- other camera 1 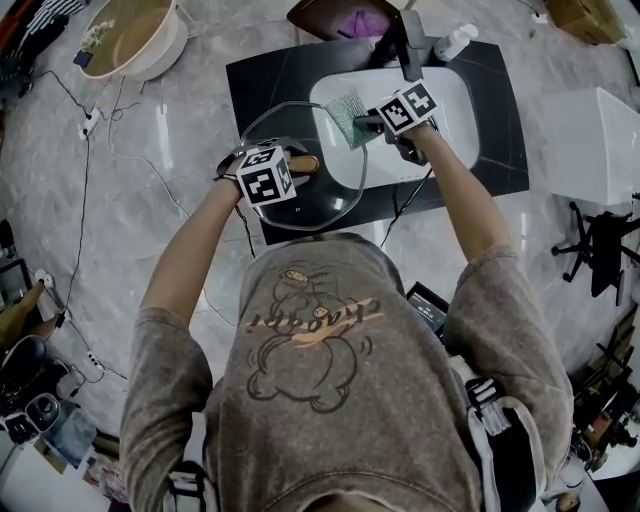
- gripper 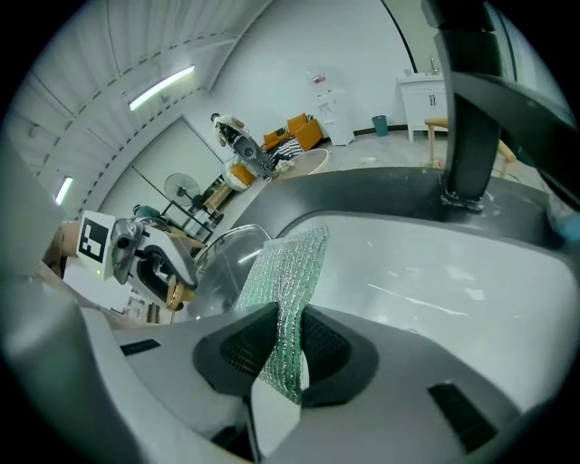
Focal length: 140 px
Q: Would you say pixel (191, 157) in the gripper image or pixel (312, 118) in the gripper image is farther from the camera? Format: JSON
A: {"estimate": "pixel (191, 157) in the gripper image"}
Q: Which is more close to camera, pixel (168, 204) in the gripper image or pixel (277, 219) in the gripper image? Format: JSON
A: {"estimate": "pixel (277, 219) in the gripper image"}
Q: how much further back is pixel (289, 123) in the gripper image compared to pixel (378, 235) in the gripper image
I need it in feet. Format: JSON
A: {"estimate_ft": 7.3}
